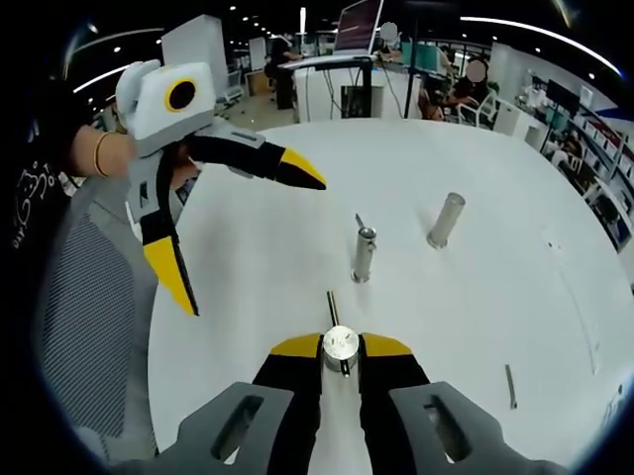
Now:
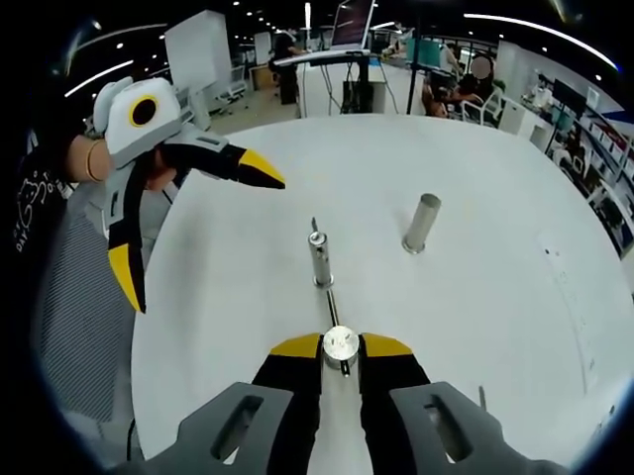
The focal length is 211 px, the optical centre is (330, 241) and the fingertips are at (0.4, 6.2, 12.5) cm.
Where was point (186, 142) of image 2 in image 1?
[219, 135]
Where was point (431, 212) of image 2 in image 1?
[457, 209]
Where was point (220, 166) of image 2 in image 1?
[257, 164]
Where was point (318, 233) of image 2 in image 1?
[365, 227]
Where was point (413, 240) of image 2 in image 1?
[438, 236]
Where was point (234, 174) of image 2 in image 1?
[271, 173]
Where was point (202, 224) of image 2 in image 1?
[224, 224]
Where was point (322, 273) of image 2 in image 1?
[362, 267]
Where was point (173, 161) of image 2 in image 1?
[199, 156]
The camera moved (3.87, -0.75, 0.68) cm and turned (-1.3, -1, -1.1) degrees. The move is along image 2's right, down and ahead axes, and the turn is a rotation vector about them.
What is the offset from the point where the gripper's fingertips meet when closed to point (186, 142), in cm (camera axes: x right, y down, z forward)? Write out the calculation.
Match in image 1: (219, 135)
Lens distortion: too large to triangulate
Estimated depth ≈ 14.5 cm
Right of the camera ≈ -13.4 cm
Down from the camera ≈ -9.2 cm
Offset = (right, down, depth) - fingertips = (-13.4, -9.2, 14.5) - (0.4, 6.2, 12.5) = (-13.8, -15.4, 2.0) cm
Is that point where the fingertips would close? no
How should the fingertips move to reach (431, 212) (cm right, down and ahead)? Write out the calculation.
Match in image 1: (457, 209)
Lens distortion: too large to triangulate
Estimated depth ≈ 16.5 cm
Right of the camera ≈ 8.7 cm
Down from the camera ≈ -2.5 cm
Offset = (right, down, depth) - fingertips = (8.7, -2.5, 16.5) - (0.4, 6.2, 12.5) = (8.3, -8.7, 4.0) cm
Is that point where the fingertips would close? no
